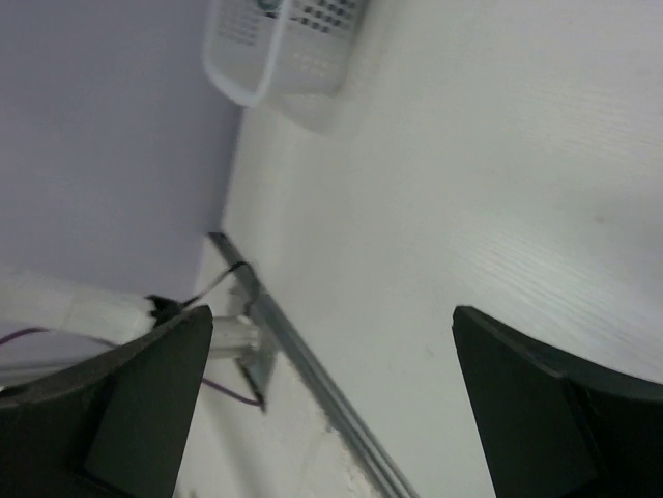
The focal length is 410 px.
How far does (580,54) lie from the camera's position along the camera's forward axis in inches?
9.61

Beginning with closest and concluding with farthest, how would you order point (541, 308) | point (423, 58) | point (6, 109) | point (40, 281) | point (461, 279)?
point (541, 308), point (461, 279), point (423, 58), point (40, 281), point (6, 109)

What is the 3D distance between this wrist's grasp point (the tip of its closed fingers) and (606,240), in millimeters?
177

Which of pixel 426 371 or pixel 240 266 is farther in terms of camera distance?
pixel 240 266

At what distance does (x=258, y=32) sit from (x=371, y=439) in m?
0.549

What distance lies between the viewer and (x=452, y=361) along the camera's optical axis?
31.7 centimetres

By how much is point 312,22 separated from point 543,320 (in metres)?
0.347

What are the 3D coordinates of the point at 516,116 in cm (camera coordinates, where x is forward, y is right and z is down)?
(27.8, 12.4, -9.3)

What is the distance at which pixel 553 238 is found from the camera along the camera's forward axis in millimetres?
254

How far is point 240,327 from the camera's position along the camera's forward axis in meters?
0.617

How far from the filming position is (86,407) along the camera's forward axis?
0.243ft

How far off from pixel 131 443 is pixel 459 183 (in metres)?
0.286

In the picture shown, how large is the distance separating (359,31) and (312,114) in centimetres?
11.6

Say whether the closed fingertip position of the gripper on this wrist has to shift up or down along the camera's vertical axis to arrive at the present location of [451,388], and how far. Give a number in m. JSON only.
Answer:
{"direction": "down", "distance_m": 0.083}

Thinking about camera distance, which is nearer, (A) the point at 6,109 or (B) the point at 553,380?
(B) the point at 553,380

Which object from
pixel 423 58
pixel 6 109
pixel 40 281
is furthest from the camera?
pixel 6 109

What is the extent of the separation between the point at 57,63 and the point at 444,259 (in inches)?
25.63

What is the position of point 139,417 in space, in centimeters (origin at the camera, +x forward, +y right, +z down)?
(9.4, -4.6, 3.9)

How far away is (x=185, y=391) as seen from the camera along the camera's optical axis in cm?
12.3

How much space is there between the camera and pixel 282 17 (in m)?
0.378

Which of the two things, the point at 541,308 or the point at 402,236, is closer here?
the point at 541,308

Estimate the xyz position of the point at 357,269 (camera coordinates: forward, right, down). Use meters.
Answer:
(0.424, 0.022, 0.018)

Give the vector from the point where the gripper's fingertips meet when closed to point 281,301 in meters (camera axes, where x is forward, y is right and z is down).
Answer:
(0.422, -0.075, 0.046)

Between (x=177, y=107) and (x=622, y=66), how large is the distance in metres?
0.674

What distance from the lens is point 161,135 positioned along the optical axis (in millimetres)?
721

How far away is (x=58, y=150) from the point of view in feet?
2.168

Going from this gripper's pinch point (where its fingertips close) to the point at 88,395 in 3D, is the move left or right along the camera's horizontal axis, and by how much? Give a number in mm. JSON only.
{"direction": "left", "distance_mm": 44}
